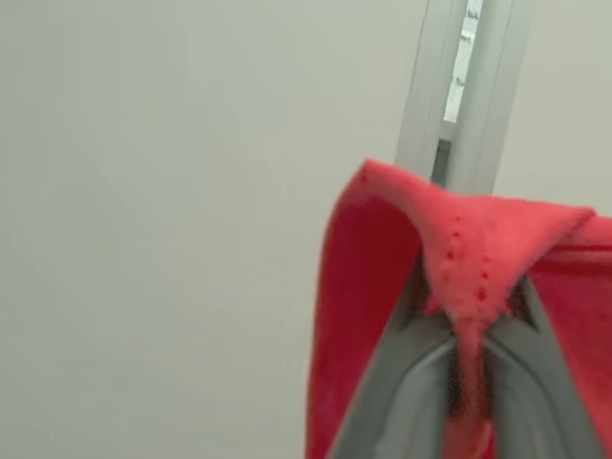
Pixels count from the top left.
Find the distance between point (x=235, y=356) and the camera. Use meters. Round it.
0.42 meters

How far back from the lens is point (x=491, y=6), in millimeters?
438 millimeters

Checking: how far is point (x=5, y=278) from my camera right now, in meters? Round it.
0.40 meters

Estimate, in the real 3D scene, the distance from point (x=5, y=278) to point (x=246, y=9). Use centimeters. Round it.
22 centimeters

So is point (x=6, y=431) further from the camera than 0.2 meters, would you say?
yes

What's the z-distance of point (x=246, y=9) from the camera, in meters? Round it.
0.40 meters

